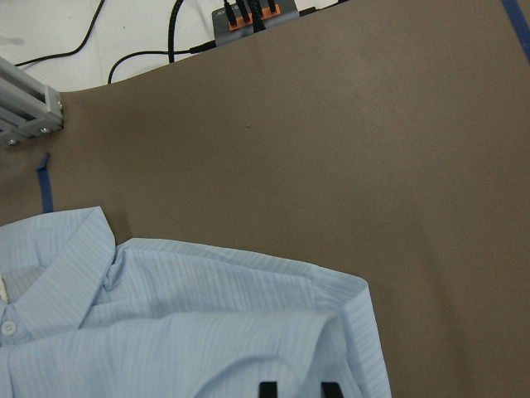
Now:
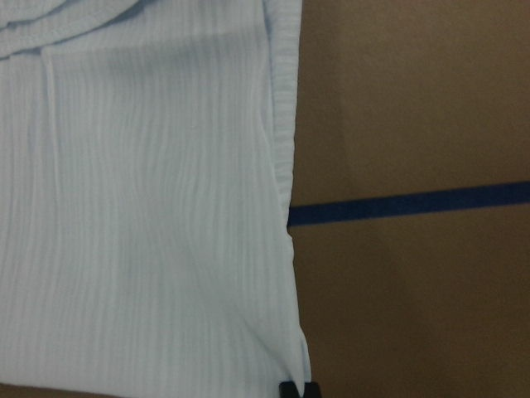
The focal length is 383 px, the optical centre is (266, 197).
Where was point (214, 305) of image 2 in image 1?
out of view
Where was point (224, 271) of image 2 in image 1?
out of view
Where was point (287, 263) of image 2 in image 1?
out of view
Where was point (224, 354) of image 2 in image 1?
out of view
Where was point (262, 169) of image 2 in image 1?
out of view
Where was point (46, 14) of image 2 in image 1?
out of view
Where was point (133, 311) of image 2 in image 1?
out of view
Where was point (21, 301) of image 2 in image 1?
out of view
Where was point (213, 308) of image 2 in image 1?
out of view
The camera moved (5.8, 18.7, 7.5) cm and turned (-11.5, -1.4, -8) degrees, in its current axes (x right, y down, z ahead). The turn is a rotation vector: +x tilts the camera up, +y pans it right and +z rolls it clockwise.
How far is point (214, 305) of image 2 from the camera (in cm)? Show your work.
Match in image 1: out of view, so can't triangulate
Depth ≈ 18.6 cm
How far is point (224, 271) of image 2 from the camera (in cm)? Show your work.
Match in image 1: out of view, so can't triangulate
Depth ≈ 18.2 cm
